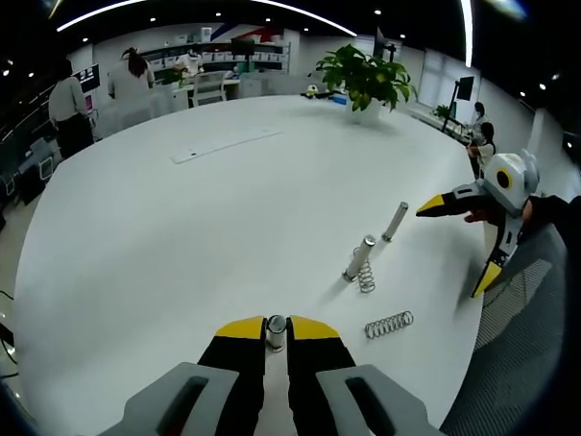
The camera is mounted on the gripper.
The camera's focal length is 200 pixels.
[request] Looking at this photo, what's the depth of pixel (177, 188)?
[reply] Somewhere near 29.7 centimetres.
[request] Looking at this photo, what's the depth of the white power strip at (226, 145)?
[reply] Somewhere near 43.6 centimetres.
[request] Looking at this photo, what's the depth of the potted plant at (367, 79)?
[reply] Somewhere near 56.7 centimetres.
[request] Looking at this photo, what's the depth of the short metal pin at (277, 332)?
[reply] Somewhere near 10.8 centimetres.
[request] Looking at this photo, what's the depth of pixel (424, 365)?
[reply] Somewhere near 12.6 centimetres.
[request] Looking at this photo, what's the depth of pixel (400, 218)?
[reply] Somewhere near 22.5 centimetres.
